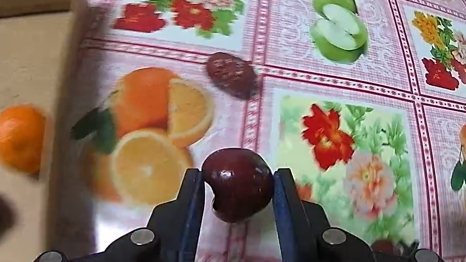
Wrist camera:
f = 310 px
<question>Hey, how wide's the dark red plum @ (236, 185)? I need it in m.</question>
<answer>The real-world width of the dark red plum @ (236, 185) is close to 0.024 m.</answer>
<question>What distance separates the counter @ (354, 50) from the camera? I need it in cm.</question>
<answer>The camera sees the counter @ (354, 50) at a depth of 22.2 cm.</answer>
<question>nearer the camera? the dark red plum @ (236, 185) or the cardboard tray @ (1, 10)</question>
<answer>Looking at the dark red plum @ (236, 185) and the cardboard tray @ (1, 10), what sits nearer the lens is the dark red plum.</answer>
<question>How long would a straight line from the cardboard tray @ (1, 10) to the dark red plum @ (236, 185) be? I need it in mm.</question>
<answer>The Euclidean distance from the cardboard tray @ (1, 10) to the dark red plum @ (236, 185) measures 234 mm.</answer>
